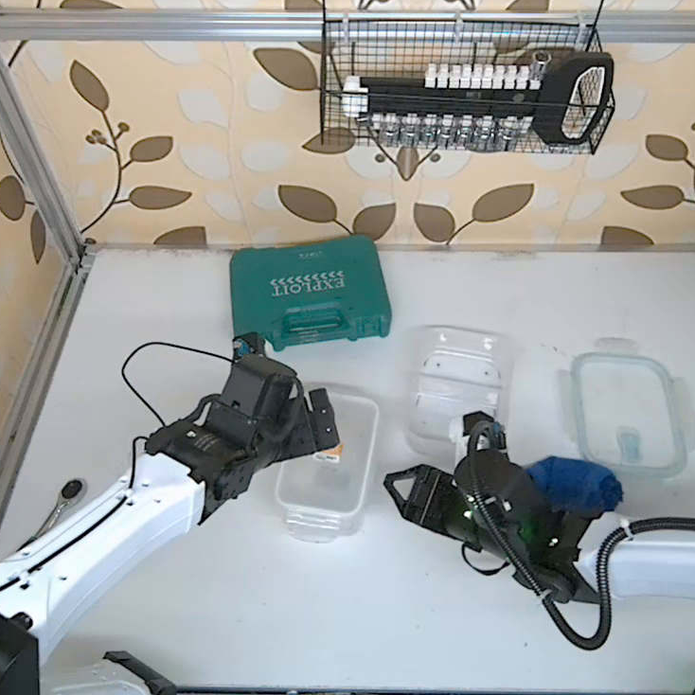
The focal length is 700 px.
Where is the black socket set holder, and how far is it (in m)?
(570, 97), 0.853 m
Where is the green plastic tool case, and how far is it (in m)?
(280, 296), 1.104 m
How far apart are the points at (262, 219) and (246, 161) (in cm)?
12.0
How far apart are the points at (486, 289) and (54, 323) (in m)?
0.73
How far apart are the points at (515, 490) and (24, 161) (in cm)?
91.6
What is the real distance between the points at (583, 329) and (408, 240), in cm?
34.5
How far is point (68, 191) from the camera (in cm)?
118.2
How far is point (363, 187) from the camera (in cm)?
117.0
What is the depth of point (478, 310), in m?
1.16
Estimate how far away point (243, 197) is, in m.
1.19
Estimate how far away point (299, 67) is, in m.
0.99
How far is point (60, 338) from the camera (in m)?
1.13
